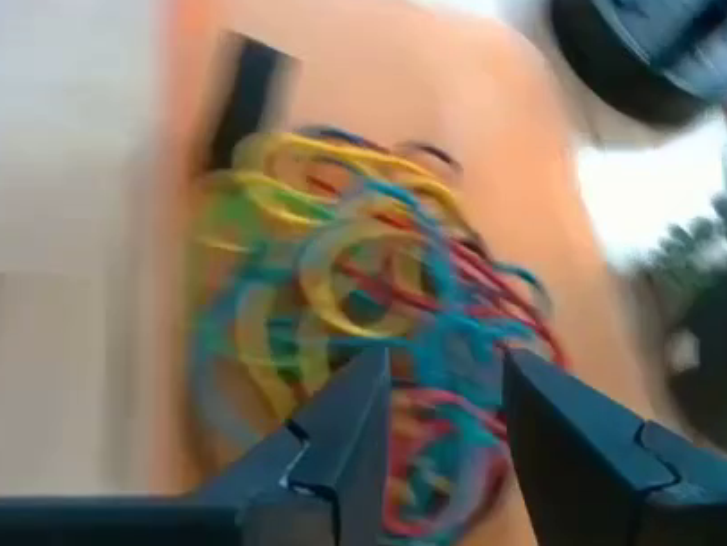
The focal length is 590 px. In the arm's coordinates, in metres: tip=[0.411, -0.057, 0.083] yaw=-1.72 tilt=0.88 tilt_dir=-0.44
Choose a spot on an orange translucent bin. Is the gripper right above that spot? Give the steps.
Orange translucent bin: at (412, 74)
Where the gripper would land: (339, 463)
Offset right in the image: about 0.025 m
Offset up in the image: about 0.179 m
Image right, in the arm's axes = (cos(yaw), sin(yaw)) = (cos(-1.72), sin(-1.72)) = (-0.149, -0.989)
Image up, in the arm's axes = (-sin(yaw), cos(yaw)) = (0.989, -0.149)
Move = offset right * image right + offset up * image up = 0.025 * (-0.149, -0.989) + 0.179 * (0.989, -0.149) = (0.173, -0.051) m
Target = tip + move = (0.411, -0.057) + (0.173, -0.051) = (0.584, -0.108) m
Length of the move = sqrt(0.173^2 + (-0.051)^2) = 0.180 m
Lined up (within 0.02 m)? 0.180 >= 0.02, so no
